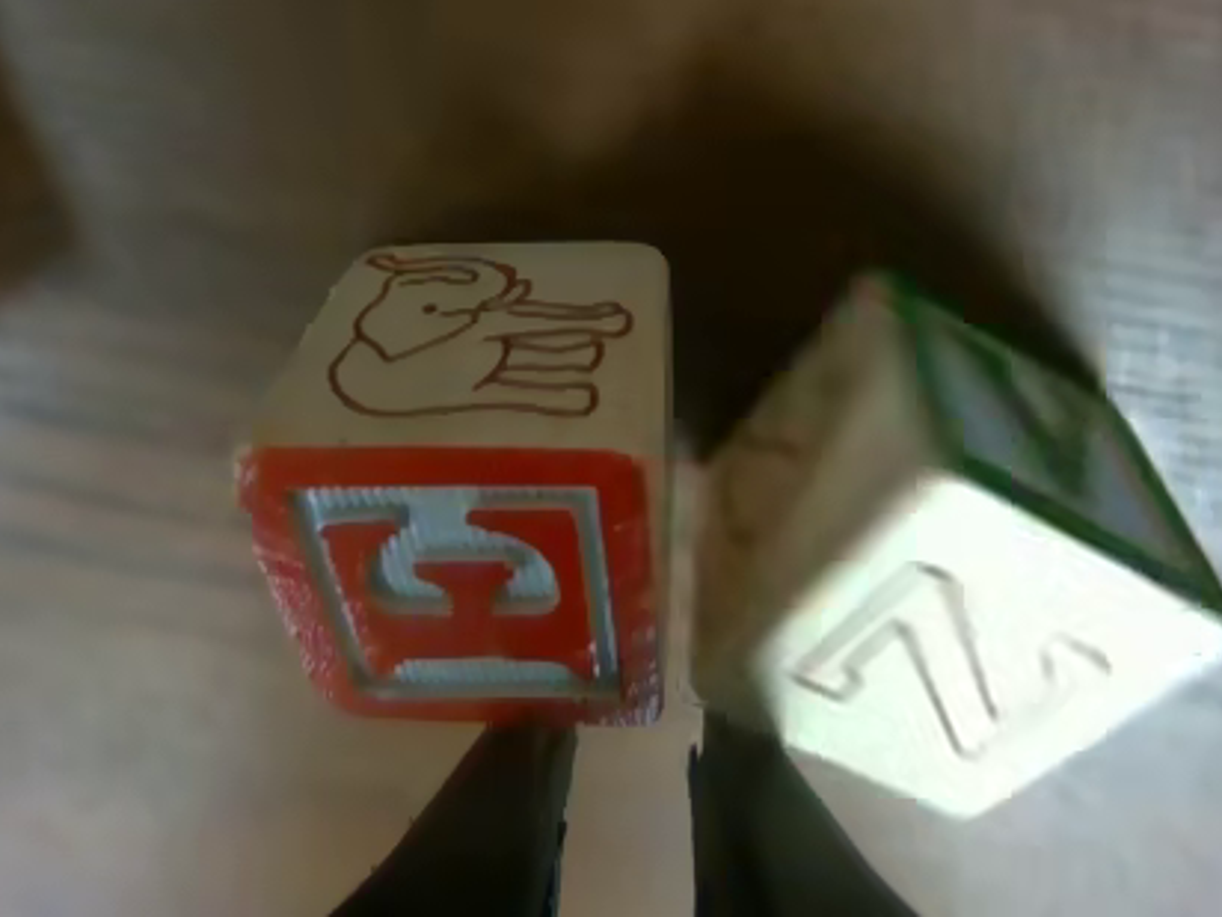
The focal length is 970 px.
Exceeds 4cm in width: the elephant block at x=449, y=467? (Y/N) N
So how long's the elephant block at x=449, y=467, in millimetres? 40mm
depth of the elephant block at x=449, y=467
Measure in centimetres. 6.3cm
